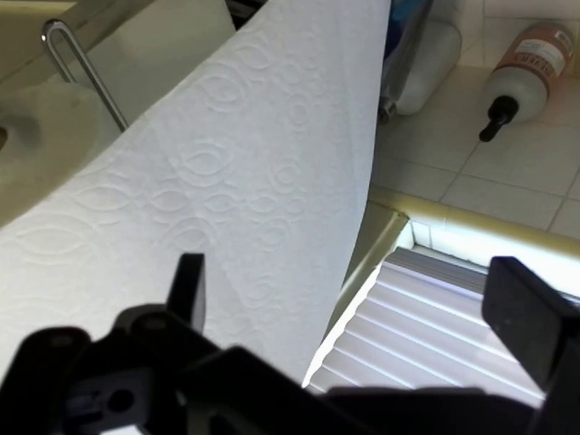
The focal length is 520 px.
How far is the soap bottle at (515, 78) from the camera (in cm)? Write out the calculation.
Actual size ≈ 6.5 cm
Edges: (496, 66), (547, 99)
Size in the image = sqrt((547 - 496)^2 + (99 - 66)^2) = 61 px
Distance from the camera = focal length * actual size / size in the image = 520 * 6.5 / 61 = 55.4 cm
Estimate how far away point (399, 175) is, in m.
0.616
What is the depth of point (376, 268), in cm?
54.7
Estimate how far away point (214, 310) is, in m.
0.284
